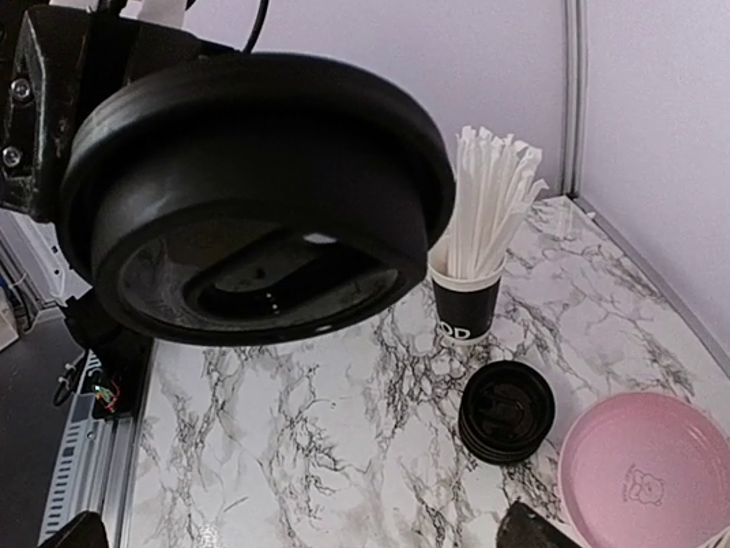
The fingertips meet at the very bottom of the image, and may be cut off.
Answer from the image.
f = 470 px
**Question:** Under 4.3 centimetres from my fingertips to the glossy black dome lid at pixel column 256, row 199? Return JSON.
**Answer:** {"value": false}

